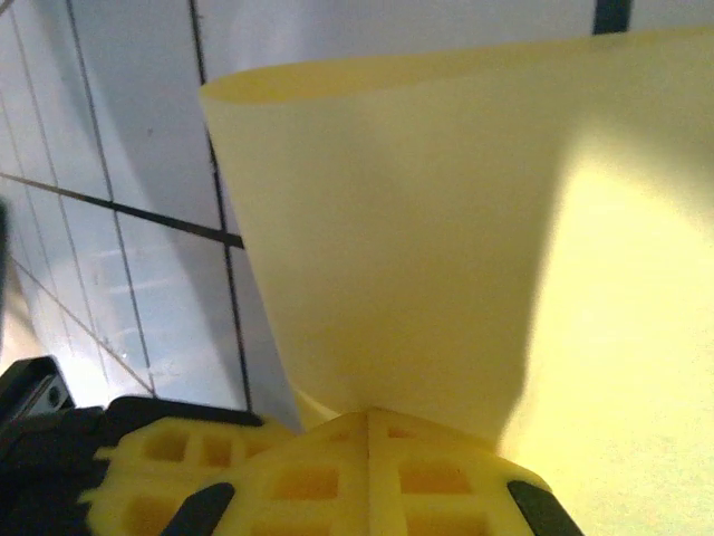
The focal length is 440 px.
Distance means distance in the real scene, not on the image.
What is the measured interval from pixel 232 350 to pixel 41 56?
0.621ft

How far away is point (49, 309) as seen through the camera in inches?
16.27

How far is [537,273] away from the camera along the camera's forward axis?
64 mm

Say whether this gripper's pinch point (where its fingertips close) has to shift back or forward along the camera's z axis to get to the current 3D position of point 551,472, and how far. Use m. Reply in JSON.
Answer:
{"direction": "back", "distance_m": 0.020}

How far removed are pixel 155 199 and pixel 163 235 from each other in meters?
0.01

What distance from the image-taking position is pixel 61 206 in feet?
0.89

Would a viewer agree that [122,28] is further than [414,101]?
Yes

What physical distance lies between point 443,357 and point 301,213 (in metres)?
0.04

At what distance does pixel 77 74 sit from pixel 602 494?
0.764 feet

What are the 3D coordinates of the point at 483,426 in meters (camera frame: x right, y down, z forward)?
(0.023, 0.028, 0.081)

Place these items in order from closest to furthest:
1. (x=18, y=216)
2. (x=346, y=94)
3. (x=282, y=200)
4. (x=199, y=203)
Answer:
(x=346, y=94)
(x=282, y=200)
(x=199, y=203)
(x=18, y=216)

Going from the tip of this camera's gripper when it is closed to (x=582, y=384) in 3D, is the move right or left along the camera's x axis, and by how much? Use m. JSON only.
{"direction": "right", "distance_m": 0.032}

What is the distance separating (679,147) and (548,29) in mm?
22

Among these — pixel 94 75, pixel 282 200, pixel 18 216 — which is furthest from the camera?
pixel 18 216

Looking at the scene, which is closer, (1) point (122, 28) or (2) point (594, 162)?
(2) point (594, 162)

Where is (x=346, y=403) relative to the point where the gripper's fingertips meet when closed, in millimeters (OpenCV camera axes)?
(-5, -3, 13)

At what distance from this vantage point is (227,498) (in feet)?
0.20

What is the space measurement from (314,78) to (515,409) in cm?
7.2

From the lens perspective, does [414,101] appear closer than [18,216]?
Yes

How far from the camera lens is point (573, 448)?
69 mm

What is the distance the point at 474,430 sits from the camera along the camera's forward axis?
0.08m

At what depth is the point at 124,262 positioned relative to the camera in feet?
0.69

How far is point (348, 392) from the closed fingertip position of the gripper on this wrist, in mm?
13

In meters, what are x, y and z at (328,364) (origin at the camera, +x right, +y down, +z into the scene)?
(-0.007, 0.022, 0.107)

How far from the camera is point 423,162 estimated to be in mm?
70

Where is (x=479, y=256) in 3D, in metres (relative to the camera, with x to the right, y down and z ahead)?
(0.019, -0.003, 0.070)

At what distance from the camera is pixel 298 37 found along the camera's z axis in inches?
3.48
